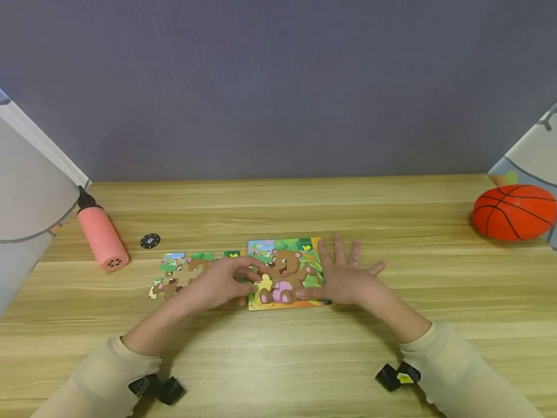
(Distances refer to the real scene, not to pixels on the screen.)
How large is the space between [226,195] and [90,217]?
0.274m

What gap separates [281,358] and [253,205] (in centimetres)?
33.2

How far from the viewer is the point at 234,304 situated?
424 millimetres

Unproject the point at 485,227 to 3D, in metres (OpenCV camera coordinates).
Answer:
(0.400, 0.040, 0.507)

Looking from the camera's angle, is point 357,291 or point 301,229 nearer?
point 357,291

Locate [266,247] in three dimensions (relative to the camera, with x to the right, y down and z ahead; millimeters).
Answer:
(-23, 84, 518)

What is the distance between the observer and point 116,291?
0.460 meters

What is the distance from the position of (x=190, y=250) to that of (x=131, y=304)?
138 millimetres

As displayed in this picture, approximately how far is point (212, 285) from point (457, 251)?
461mm

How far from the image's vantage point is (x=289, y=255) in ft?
1.666

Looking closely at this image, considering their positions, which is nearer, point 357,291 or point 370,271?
point 357,291

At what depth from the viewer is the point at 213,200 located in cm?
60.1

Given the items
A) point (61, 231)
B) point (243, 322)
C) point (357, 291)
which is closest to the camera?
point (357, 291)

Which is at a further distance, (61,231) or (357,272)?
(61,231)

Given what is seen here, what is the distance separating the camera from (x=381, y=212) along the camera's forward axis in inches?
22.72

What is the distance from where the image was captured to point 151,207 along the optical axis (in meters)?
0.587

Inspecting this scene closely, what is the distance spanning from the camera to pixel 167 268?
48.9 cm

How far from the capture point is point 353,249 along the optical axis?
49.8 centimetres

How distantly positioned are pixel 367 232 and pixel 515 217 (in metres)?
0.251

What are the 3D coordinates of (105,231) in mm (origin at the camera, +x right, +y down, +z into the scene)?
(-333, 48, 504)

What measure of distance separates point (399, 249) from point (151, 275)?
472 mm

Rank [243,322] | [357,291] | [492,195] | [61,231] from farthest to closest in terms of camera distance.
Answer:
[61,231] > [492,195] > [243,322] > [357,291]

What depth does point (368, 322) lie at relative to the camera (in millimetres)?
425
